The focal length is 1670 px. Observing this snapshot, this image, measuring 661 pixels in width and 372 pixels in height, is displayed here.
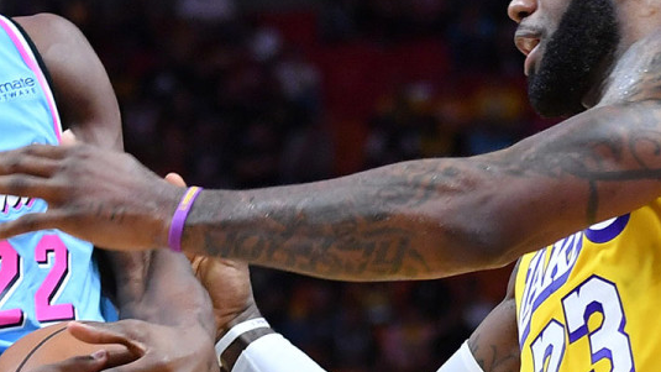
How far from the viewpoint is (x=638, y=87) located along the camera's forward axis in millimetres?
3169

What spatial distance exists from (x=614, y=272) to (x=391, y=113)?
500 inches

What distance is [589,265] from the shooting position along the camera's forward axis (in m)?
3.38

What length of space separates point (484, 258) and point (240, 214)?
44cm

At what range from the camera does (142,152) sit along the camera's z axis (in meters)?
16.3

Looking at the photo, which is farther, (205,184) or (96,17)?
(96,17)

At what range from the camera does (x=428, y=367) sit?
1331 centimetres

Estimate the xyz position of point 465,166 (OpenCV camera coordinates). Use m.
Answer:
(0.24, -0.04, 3.03)

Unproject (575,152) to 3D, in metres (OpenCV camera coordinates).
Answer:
(0.44, -0.06, 3.03)

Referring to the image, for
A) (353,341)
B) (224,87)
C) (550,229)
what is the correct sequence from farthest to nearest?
(224,87)
(353,341)
(550,229)

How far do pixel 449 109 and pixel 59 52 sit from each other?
1232 cm

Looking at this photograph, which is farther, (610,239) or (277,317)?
(277,317)

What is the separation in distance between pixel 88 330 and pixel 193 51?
1455cm

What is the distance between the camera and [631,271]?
329 cm

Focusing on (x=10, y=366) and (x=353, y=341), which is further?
(x=353, y=341)

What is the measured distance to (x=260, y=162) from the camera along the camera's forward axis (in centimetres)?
1560

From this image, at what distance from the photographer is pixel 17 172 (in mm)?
2849

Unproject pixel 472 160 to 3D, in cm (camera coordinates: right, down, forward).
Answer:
(26, -5, 304)

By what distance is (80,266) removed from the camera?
11.8 ft

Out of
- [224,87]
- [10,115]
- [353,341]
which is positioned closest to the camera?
[10,115]

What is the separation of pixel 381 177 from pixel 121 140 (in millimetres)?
982

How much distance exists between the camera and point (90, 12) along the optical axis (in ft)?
60.0

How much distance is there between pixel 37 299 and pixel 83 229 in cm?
69
